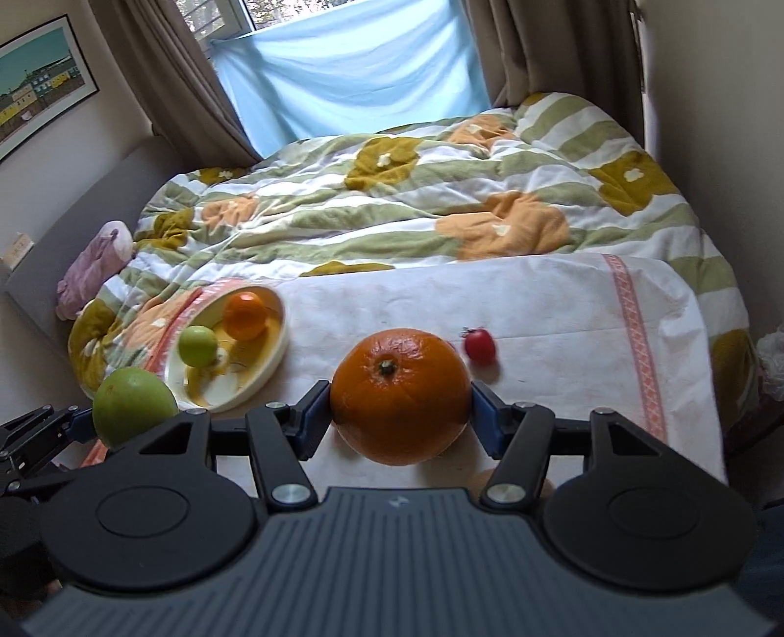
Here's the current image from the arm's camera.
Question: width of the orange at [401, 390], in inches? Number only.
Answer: 1.9

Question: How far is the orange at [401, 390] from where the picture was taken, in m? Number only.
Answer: 0.113

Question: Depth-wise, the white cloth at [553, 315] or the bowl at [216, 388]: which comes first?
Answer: white cloth

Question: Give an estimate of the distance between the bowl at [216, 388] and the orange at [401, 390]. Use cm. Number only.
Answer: 37.4

